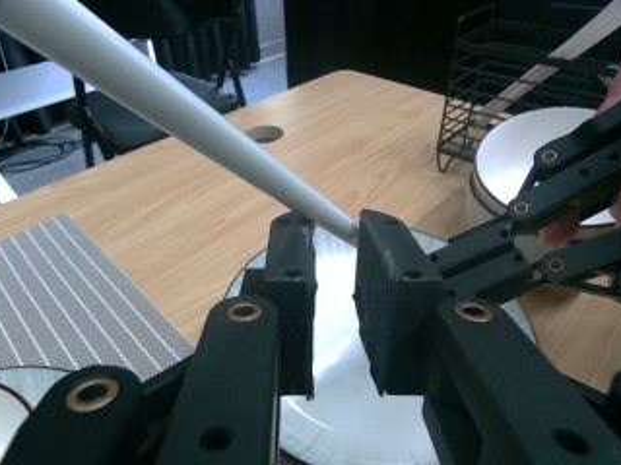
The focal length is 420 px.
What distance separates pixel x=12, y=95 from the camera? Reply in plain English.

Maybe 1.49 metres.

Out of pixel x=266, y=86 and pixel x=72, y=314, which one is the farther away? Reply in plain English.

That's pixel x=266, y=86.

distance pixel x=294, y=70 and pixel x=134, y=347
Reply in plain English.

Somewhere around 1.42 metres.

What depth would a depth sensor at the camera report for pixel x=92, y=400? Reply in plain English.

Around 0.06 metres.

